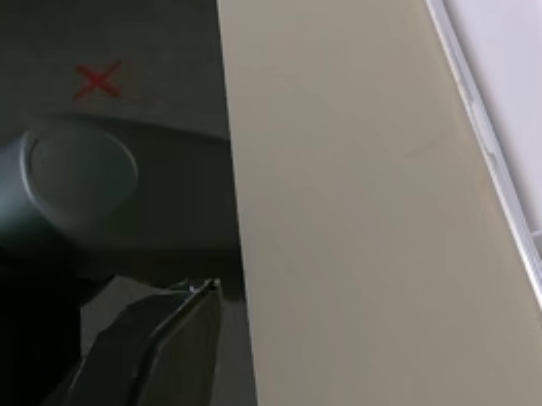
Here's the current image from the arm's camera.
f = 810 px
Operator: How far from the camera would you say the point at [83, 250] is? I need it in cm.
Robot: 43.1
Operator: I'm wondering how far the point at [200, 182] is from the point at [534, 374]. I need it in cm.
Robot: 29.5
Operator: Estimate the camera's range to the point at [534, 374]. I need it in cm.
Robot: 20.0
